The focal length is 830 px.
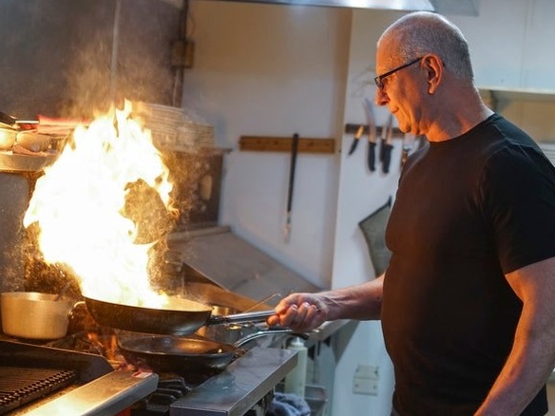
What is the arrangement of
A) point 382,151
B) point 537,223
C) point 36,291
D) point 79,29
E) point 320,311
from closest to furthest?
point 537,223 < point 320,311 < point 36,291 < point 79,29 < point 382,151

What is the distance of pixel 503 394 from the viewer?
1.61m

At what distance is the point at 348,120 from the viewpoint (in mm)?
4254

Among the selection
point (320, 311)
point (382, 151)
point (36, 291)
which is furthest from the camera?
point (382, 151)

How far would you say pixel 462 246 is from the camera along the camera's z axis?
1.80m

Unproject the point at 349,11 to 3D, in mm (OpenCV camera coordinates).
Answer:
(376, -1028, 4352)

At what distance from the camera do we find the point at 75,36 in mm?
3431

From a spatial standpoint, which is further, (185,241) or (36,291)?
(185,241)

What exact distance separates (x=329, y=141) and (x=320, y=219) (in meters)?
0.42

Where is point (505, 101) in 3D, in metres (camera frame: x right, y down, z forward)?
(1.17, -0.55, 4.24)

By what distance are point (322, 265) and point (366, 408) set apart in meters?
0.78

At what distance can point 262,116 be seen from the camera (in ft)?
14.7

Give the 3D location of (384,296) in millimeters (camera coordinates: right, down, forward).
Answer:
(263, 219, 2045)

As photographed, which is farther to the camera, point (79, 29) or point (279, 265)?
point (279, 265)

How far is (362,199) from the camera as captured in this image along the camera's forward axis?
13.9ft

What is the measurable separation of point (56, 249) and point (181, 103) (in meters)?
2.16

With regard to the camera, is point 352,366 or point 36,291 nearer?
point 36,291

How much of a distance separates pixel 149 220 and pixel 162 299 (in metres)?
1.18

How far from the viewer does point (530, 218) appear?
5.42ft

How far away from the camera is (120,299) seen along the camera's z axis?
84.9 inches

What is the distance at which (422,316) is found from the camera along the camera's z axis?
1.89 m

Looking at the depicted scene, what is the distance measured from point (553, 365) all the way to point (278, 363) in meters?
0.86

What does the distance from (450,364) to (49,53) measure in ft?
6.87
